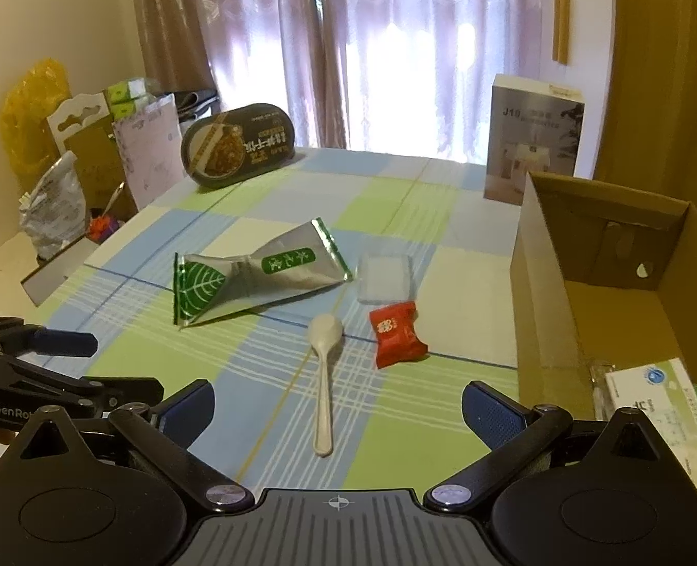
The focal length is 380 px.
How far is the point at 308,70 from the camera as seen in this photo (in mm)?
1341

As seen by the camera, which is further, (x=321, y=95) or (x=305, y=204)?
(x=321, y=95)

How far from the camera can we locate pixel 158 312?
40.0cm

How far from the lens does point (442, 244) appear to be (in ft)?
1.52

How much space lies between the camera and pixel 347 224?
1.684 feet

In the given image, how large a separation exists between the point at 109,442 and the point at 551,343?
0.769 ft

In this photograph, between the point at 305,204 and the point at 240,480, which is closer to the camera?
the point at 240,480

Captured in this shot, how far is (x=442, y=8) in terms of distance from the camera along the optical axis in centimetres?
108.1

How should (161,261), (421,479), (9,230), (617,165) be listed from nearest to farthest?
(421,479), (161,261), (617,165), (9,230)

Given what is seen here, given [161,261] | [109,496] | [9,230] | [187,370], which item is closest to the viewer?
[109,496]

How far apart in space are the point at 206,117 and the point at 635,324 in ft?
2.23

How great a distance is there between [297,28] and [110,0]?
1087mm

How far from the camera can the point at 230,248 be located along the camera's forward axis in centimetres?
48.8

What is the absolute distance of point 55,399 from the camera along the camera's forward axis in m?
0.13

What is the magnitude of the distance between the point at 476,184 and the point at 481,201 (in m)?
0.06

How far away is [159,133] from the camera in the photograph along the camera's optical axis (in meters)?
1.18

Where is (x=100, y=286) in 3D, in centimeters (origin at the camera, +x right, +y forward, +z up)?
(-33.4, 44.4, -0.2)

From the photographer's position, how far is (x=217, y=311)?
38.1 centimetres

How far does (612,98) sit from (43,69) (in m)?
1.80

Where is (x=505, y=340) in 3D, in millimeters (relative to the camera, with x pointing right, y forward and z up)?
(148, 340, -53)

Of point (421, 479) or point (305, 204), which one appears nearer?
point (421, 479)

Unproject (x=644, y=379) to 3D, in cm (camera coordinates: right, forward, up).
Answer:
(21.7, 21.5, -6.8)

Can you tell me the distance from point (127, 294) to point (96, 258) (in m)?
0.14
